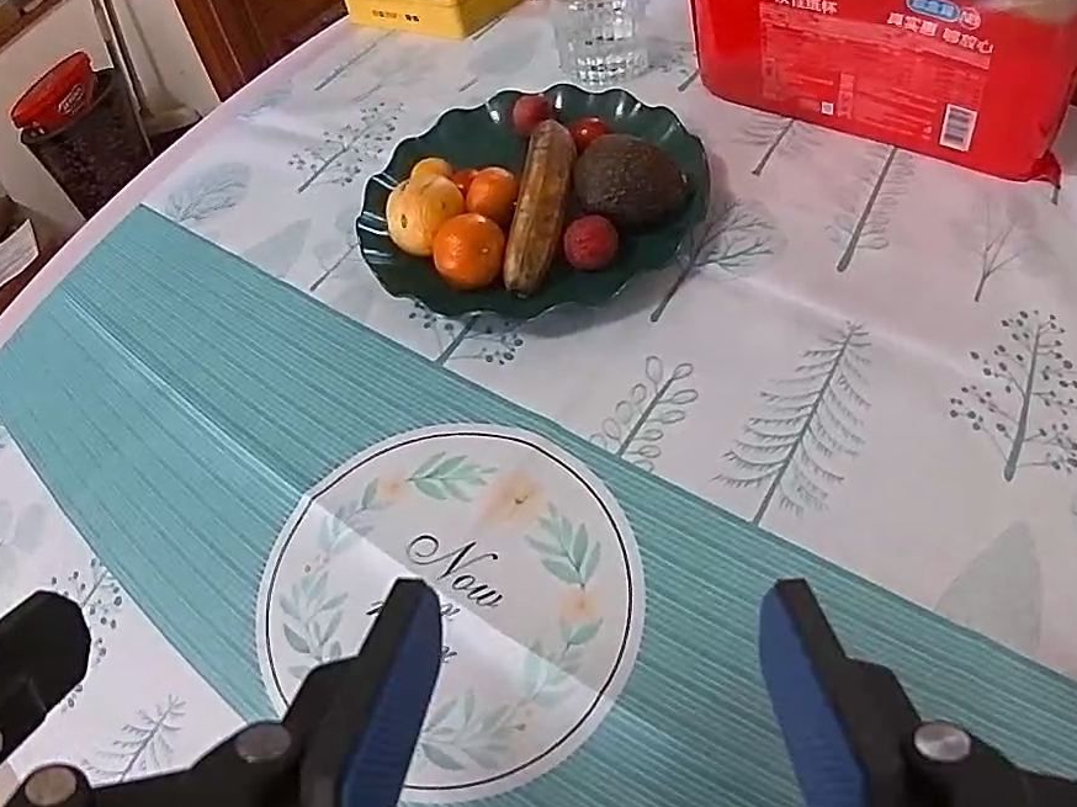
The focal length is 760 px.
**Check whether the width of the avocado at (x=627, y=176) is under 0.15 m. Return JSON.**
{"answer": true}

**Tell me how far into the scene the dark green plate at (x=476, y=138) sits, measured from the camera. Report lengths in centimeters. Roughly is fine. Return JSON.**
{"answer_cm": 55}

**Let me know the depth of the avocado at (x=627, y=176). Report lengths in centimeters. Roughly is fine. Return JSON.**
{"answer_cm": 45}

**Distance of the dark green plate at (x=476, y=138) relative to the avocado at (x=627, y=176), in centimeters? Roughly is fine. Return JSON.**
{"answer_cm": 17}

